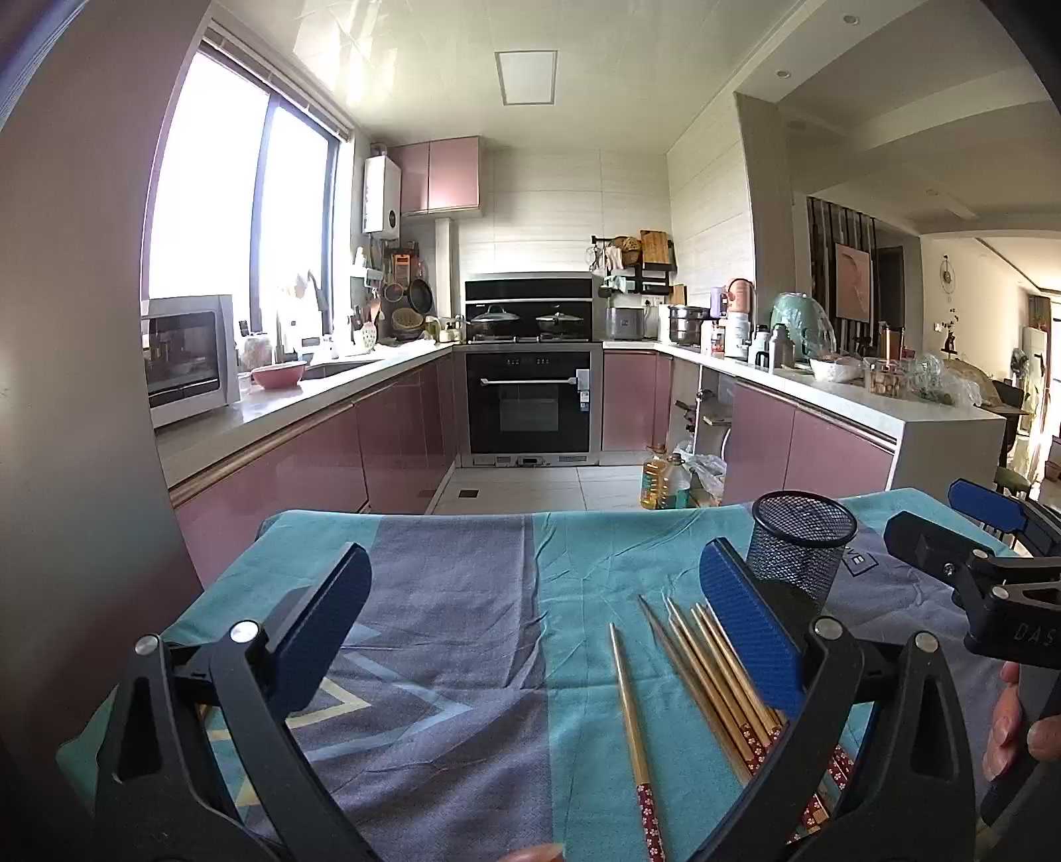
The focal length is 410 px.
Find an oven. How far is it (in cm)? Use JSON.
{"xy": [528, 399], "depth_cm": 246.4}
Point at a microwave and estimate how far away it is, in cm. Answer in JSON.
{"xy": [186, 333], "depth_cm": 56.4}
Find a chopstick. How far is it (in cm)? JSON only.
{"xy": [638, 761], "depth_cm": 16.4}
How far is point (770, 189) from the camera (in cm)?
146.4
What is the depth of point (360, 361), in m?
1.62
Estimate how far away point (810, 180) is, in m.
2.33
